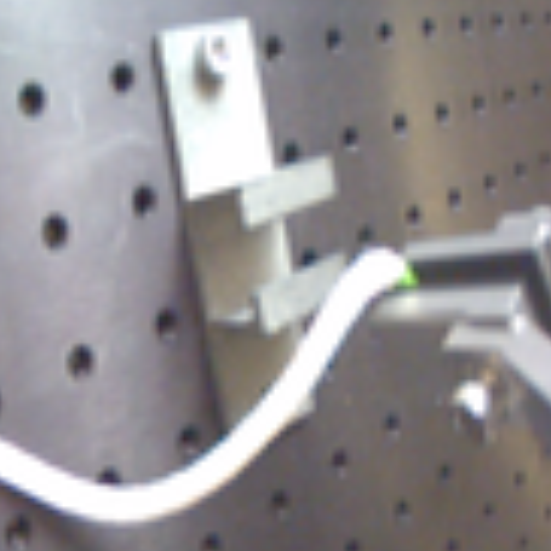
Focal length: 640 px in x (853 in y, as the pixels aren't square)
Q: Quick sanity check: point x=317, y=408 more than 11 inches out from the camera? (yes/no)
A: No
Q: how far is it point x=239, y=305 to point x=9, y=21
A: About 3.1 inches
Q: If I'm looking through this camera, how far away is point x=239, y=305?
A: About 6.5 inches
Q: what's the gap in depth from point x=39, y=9 to point x=214, y=511
A: About 1.1 inches
